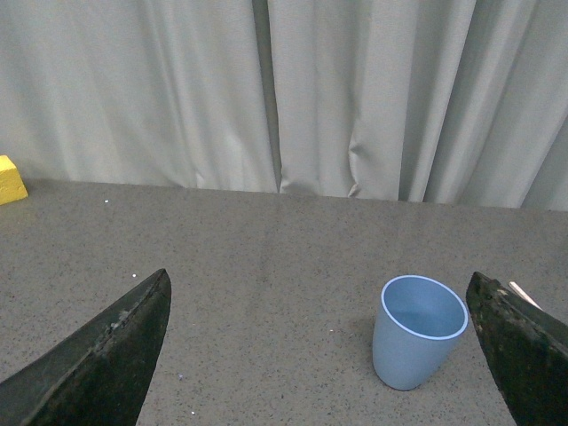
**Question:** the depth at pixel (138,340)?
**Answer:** 0.079 m.

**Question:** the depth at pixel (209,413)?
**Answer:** 0.340 m.

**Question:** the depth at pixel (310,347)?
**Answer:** 0.403 m.

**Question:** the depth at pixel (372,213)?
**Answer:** 0.666 m.

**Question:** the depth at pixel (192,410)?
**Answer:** 0.341 m.

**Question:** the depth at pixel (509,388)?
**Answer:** 0.079 m.

